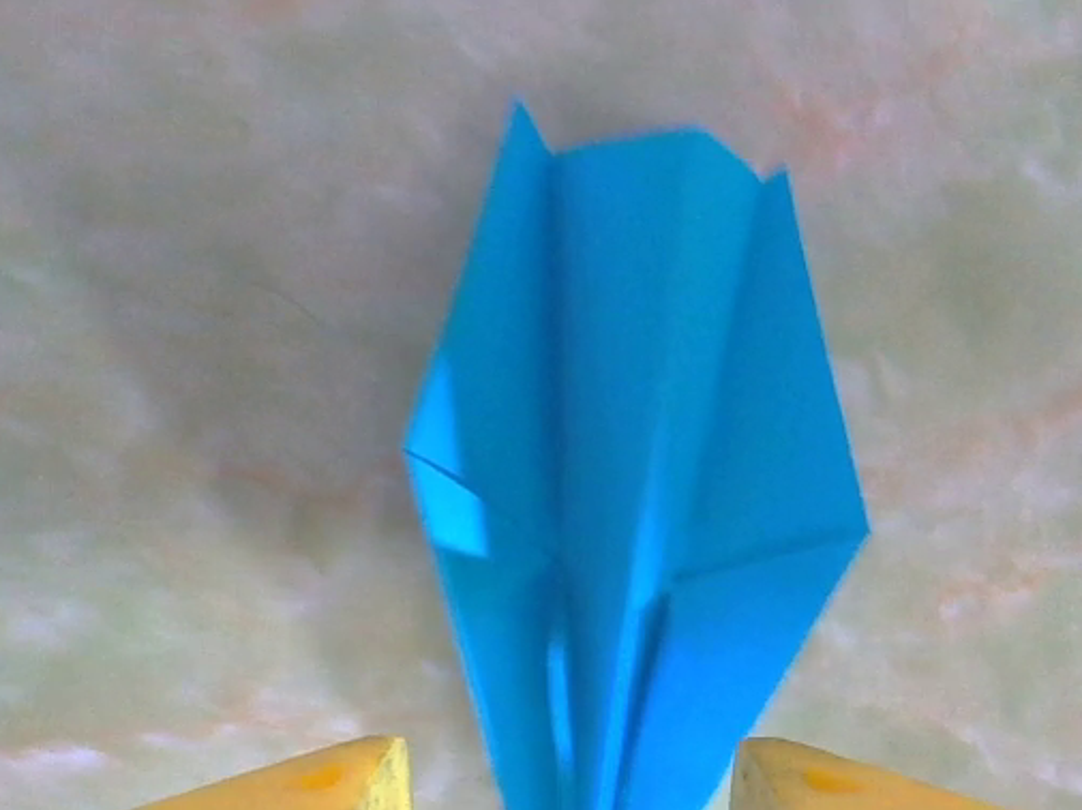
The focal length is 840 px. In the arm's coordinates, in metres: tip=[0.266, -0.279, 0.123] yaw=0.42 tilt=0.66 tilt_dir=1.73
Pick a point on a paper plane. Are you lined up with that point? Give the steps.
Paper plane: pixel (624, 532)
Where the gripper would land if lowered vertically: (494, 657)
Gap right in the picture ≈ 0.028 m
Gap up in the picture ≈ 0.026 m
Picture right, in the arm's axes = (cos(yaw), sin(yaw)) = (cos(0.42), sin(0.42)) = (0.913, 0.408)
Picture up, in the arm's axes = (-sin(yaw), cos(yaw)) = (-0.408, 0.913)
Move = gap right × picture right + gap up × picture up = 0.028 × (0.913, 0.408) + 0.026 × (-0.408, 0.913) = (0.015, 0.035) m
Target = tip + move = (0.266, -0.279) + (0.015, 0.035) = (0.281, -0.244) m
Length of the move = √(0.015² + 0.035²) = 0.038 m
Lined up (within 0.02 m)? 0.038 ≥ 0.02, so no
